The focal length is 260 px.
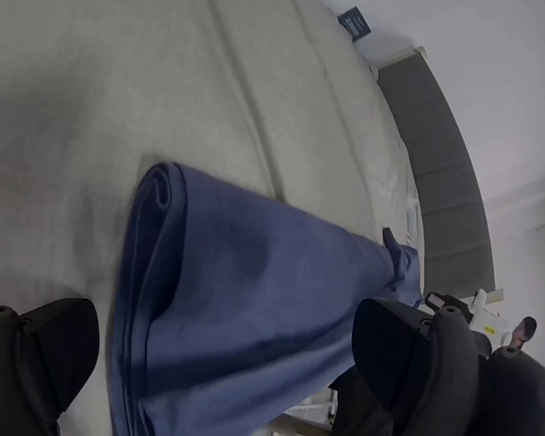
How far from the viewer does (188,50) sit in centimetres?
12.6

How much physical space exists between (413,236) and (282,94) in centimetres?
80.1

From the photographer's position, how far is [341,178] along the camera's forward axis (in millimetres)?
308

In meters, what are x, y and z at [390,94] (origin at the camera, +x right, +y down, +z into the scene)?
(0.579, -0.549, 1.053)

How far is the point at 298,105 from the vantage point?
23.5 cm

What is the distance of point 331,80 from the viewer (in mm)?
340

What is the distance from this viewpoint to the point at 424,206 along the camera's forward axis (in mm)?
893

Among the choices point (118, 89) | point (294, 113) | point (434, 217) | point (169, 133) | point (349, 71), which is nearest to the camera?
point (118, 89)

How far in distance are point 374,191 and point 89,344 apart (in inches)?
18.18

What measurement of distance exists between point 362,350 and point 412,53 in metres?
1.430

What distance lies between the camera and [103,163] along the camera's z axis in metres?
0.088

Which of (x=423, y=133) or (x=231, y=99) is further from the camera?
(x=423, y=133)

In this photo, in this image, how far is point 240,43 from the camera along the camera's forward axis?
6.64 inches

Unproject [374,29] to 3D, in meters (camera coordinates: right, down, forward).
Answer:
(0.551, -0.877, 0.980)

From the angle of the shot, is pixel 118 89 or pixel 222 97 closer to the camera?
pixel 118 89

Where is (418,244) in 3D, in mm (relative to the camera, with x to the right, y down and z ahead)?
(510, 106, 823)

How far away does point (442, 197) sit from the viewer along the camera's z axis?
0.864m

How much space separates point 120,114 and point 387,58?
56.47 inches

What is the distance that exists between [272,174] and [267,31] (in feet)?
0.490

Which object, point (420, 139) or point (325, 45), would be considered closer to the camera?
point (325, 45)

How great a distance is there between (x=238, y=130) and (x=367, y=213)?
0.953 feet

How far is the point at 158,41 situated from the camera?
0.357ft

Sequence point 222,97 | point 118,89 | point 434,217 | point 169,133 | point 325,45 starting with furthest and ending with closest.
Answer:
point 434,217 > point 325,45 > point 222,97 > point 169,133 > point 118,89
